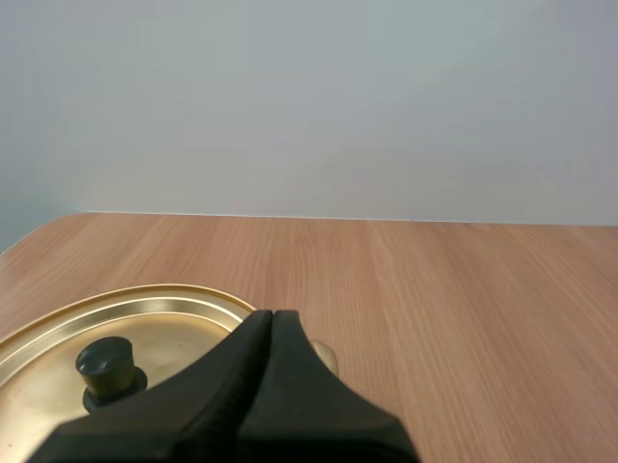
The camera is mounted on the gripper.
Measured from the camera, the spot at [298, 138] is 450 millimetres away.
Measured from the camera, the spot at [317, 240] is 455 millimetres away.
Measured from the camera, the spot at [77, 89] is 423 millimetres away.
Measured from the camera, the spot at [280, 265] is 407 millimetres away.
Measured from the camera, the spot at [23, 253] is 417 millimetres away.
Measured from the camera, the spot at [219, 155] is 462 millimetres away.
